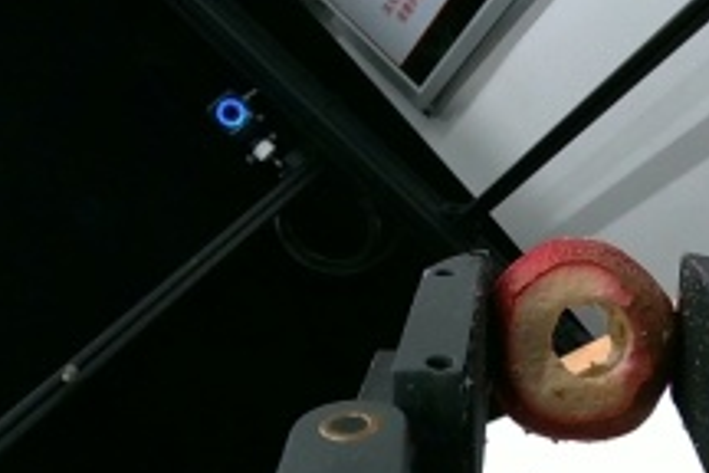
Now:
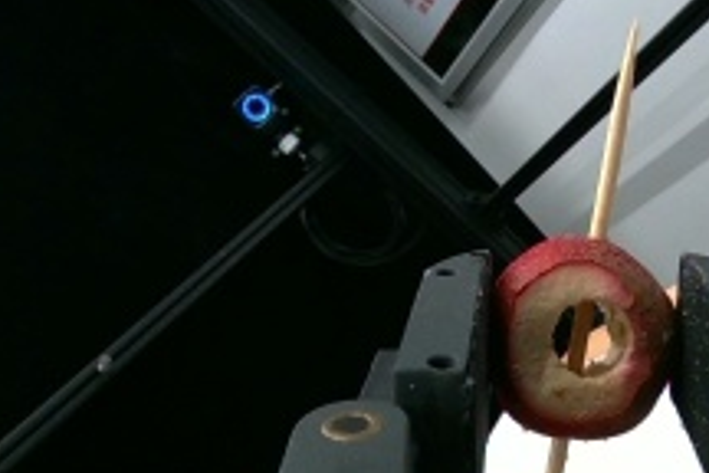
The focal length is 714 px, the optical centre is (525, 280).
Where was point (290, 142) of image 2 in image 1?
[265, 149]
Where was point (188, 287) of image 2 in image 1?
[157, 295]
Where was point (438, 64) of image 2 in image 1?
[416, 72]
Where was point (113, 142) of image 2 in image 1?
[82, 146]
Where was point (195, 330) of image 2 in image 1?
[163, 339]
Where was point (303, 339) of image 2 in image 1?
[274, 349]
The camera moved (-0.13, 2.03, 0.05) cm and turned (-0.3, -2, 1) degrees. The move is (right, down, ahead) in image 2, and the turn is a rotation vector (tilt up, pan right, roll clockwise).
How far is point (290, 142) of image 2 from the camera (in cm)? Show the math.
Match in image 1: (265, 149)
Lens distortion: small
Without the rotation = (265, 149) rotated by (0.3, 2, -1) degrees = (290, 151)
Disparity in y = 151 - 142 = 9 px, too small to triangulate
Depth by eye: about 162.9 cm
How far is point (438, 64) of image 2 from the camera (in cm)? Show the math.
Match in image 1: (416, 72)
Lens distortion: small
Without the rotation = (416, 72) rotated by (0.3, 2, -1) degrees = (438, 71)
Disparity in y = 71 - 64 = 7 px, too small to triangulate
Depth by eye: about 180.1 cm
